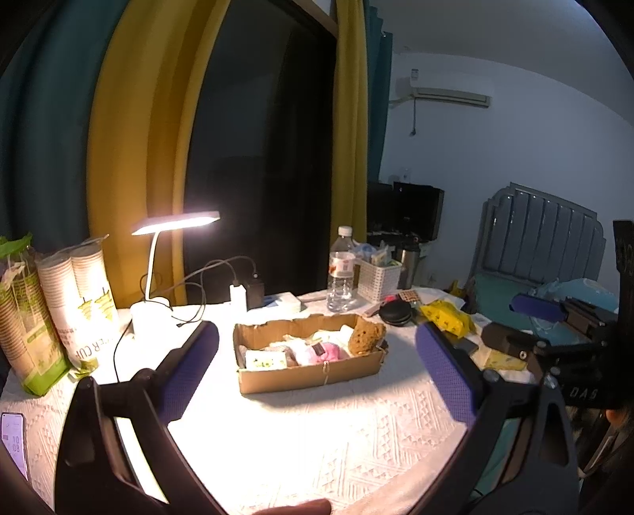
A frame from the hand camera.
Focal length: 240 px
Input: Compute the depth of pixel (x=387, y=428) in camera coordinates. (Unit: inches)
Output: Close to 11.4 in.
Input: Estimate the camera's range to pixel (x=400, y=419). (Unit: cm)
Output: 30.4 cm, roughly.
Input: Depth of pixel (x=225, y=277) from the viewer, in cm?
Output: Maybe 95.7 cm.
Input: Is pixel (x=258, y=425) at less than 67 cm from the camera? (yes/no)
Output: Yes
